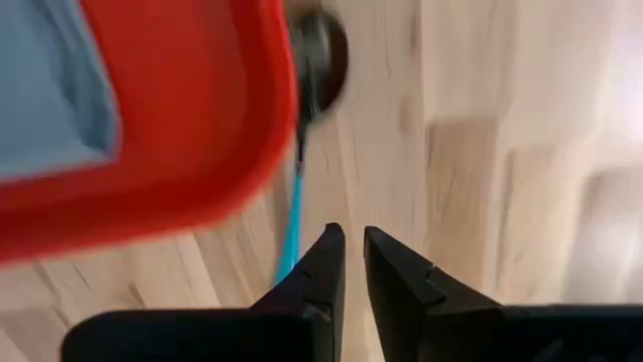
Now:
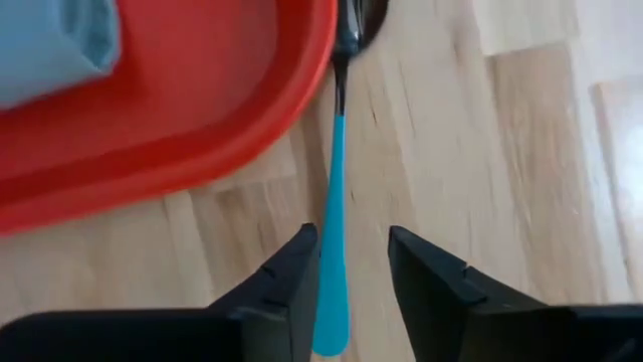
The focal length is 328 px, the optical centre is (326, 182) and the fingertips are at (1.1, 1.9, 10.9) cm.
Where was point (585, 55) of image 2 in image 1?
[508, 125]
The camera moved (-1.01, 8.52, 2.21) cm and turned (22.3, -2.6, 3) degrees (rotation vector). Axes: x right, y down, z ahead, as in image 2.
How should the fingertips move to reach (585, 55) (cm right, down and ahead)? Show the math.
Match in image 1: (508, 125)
Lens distortion: small
Corrected for the turn = (508, 125) rotated by (-22.3, 2.6, -3) degrees = (529, 244)
Shift in y = 244 - 55 = 189 px
Pixels from centre = 244 - 182 = 62 px
Depth = (focal length * move down - pixels from centre * move ahead) / shift = (328 * 8.52 - 62 * 2.21) / 189 = (2794.56 - 137.02) / 189 = 2657.54 / 189 = 14.1 cm
Right of the camera: about 11.3 cm
Down from the camera: about -5.5 cm
From the fingertips = (right, down, depth) - fingertips = (11.3, -5.5, 14.1) - (1.1, 1.9, 10.9) = (10.2, -7.4, 3.2) cm
If I closed now, would that point be between the fingertips? no
